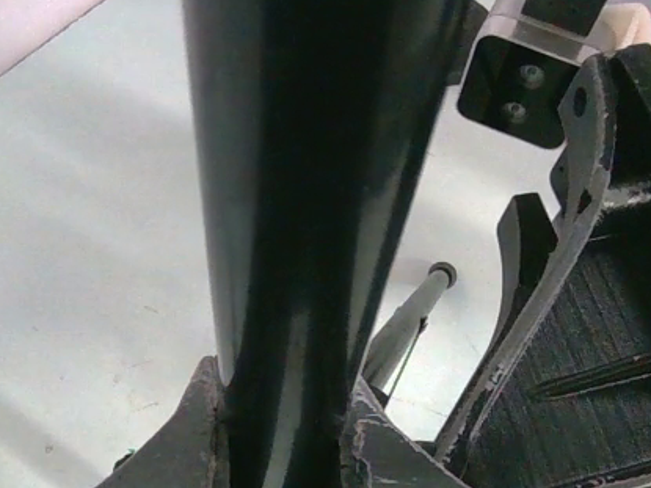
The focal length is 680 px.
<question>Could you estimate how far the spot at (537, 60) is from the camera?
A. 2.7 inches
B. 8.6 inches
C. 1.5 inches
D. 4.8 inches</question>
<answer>B. 8.6 inches</answer>
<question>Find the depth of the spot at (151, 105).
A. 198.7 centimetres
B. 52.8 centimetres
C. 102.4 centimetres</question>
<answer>B. 52.8 centimetres</answer>
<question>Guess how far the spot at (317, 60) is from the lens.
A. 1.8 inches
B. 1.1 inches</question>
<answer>A. 1.8 inches</answer>
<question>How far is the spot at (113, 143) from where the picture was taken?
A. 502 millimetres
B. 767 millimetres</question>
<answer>A. 502 millimetres</answer>
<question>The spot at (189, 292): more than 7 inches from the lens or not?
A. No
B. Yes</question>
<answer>B. Yes</answer>
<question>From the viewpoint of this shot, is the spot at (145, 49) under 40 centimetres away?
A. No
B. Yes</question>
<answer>A. No</answer>
